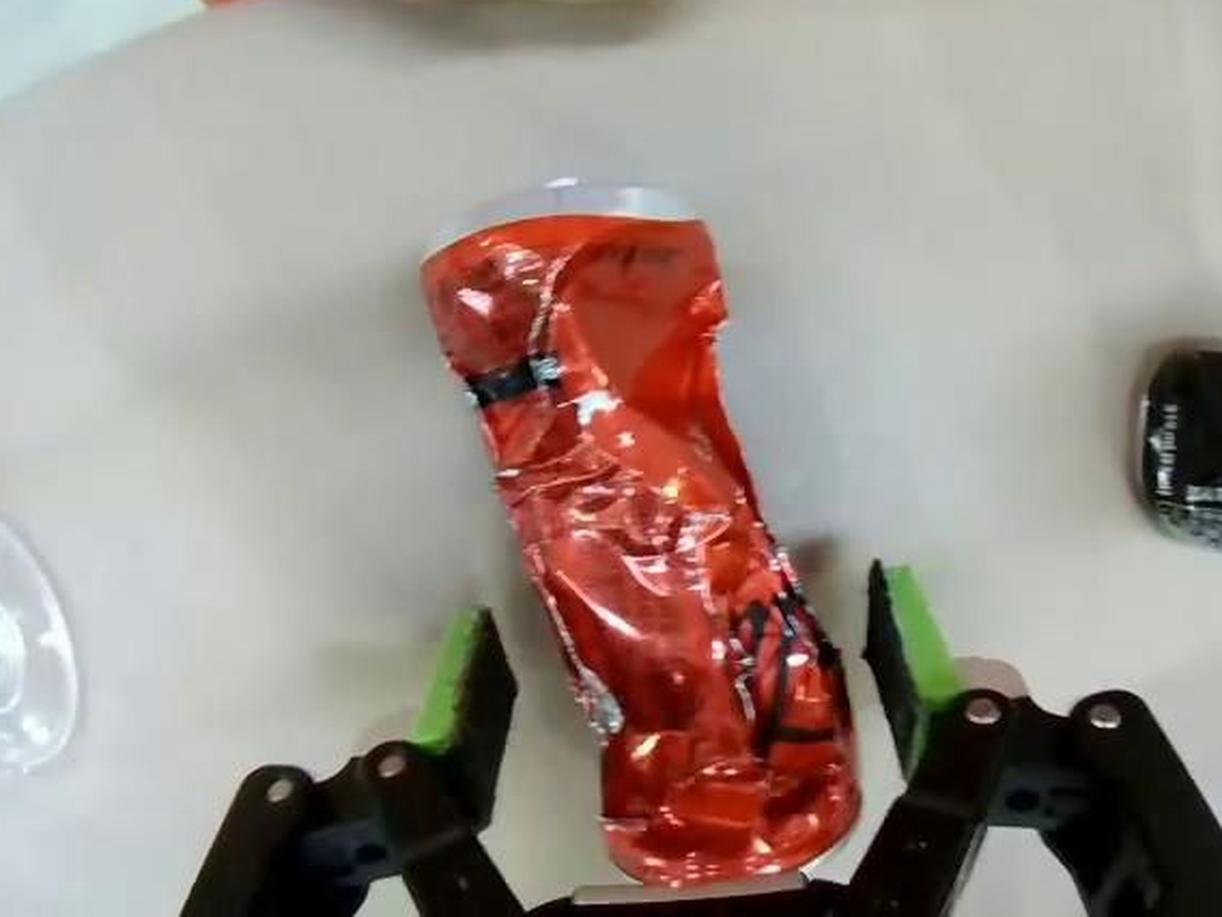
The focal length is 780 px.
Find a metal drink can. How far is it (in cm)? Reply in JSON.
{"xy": [633, 571], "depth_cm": 12.6}
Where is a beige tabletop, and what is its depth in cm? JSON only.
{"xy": [986, 207], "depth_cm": 17.0}
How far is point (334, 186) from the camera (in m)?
0.159
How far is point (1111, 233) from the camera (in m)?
0.173
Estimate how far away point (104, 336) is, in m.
0.154
